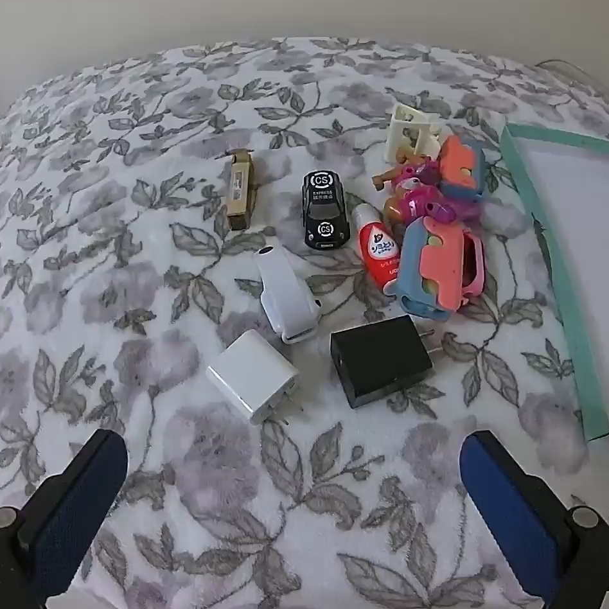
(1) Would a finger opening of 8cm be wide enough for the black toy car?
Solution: yes
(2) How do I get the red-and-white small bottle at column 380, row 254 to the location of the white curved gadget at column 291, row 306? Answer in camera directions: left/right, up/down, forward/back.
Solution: left: 6.3cm / down: 3.8cm / back: 3.3cm
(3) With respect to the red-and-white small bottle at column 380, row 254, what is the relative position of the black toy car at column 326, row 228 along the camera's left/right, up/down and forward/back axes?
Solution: left: 3.6cm / up: 2.3cm / forward: 2.0cm
